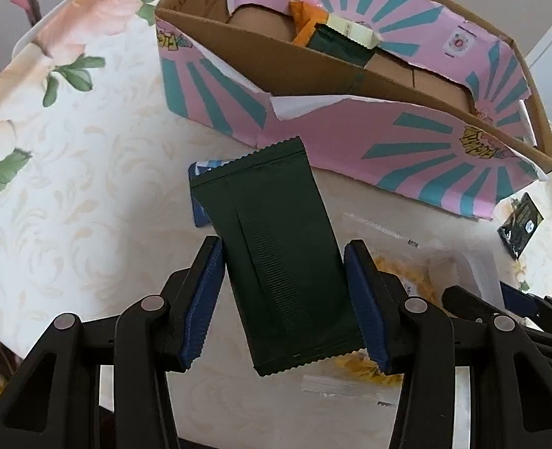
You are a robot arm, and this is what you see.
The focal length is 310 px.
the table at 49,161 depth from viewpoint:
19.5 cm.
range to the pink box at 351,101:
15.7 cm.
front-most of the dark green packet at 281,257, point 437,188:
The dark green packet at 281,257.
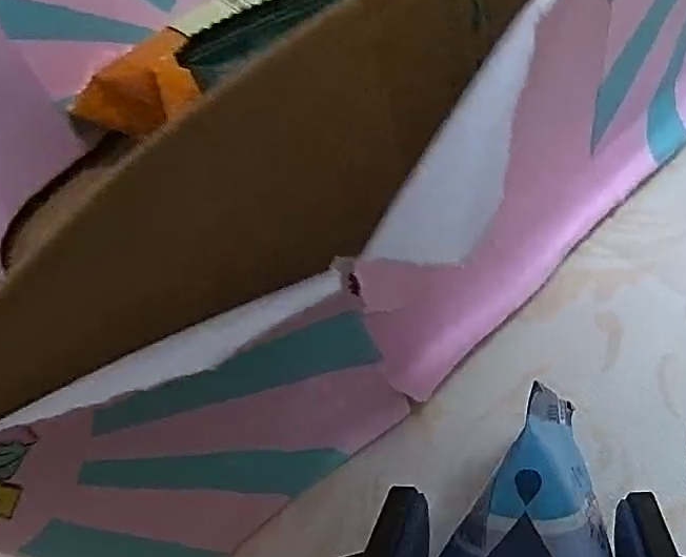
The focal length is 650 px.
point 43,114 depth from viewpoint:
22.2 cm.
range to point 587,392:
14.7 cm.
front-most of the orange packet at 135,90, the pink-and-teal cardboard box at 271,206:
The pink-and-teal cardboard box.
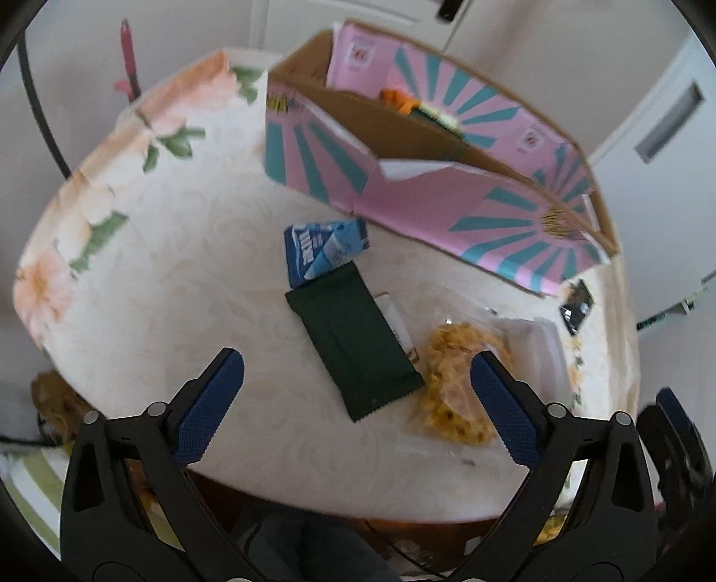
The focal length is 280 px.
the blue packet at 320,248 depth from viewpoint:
17.7 cm.
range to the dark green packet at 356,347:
16.5 cm.
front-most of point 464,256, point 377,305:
Point 377,305.
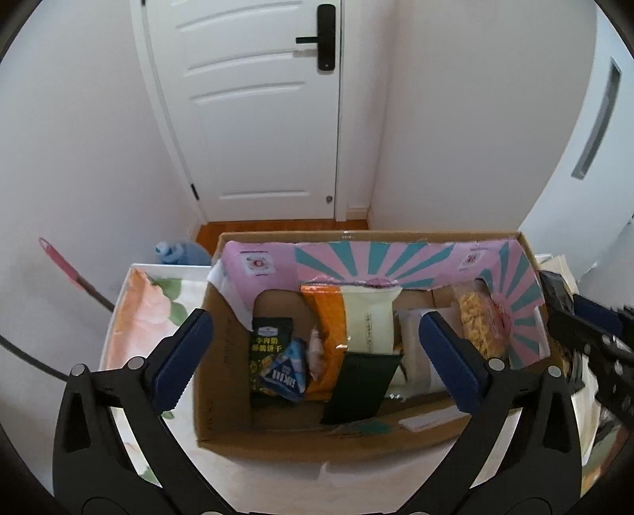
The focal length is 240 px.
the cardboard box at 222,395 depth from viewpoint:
14.8 cm.
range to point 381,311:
21.1 cm.
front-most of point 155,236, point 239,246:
Point 239,246.
